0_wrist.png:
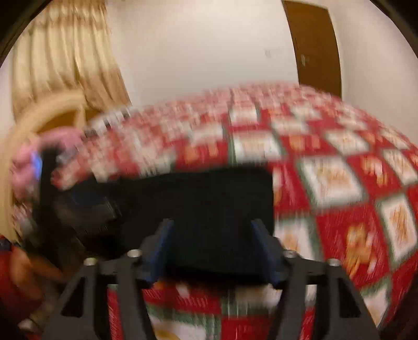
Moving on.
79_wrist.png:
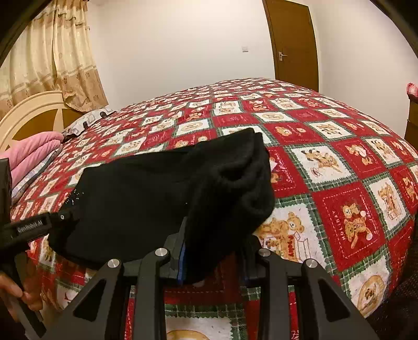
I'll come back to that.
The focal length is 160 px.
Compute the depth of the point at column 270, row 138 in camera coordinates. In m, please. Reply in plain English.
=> Depth: 0.251 m.
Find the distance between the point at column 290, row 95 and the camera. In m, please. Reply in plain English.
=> It's 0.517 m away.
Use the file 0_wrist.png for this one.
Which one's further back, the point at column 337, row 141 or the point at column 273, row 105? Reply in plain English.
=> It would be the point at column 273, row 105.
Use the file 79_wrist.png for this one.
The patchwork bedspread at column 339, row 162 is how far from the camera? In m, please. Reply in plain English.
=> It's about 0.180 m away.
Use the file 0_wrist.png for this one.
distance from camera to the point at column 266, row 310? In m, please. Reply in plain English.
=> Somewhere near 0.091 m.
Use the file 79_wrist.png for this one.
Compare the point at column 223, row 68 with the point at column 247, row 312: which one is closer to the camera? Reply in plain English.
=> The point at column 247, row 312 is closest.
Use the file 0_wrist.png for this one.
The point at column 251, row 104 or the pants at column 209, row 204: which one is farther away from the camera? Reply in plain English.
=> The point at column 251, row 104, by depth.
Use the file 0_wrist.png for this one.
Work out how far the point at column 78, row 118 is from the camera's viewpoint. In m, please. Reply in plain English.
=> Approximately 1.027 m.
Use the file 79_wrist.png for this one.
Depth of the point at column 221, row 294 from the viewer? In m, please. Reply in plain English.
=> I'd say 0.106 m.
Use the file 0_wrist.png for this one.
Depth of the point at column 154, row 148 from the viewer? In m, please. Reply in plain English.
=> 0.406 m from the camera.
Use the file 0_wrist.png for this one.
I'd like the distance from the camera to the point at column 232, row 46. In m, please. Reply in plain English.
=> 1.674 m from the camera.
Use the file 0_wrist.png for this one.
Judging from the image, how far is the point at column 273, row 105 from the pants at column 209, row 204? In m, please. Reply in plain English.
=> Somewhere around 0.484 m.
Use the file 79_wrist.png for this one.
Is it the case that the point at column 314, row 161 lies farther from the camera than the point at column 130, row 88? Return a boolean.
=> false
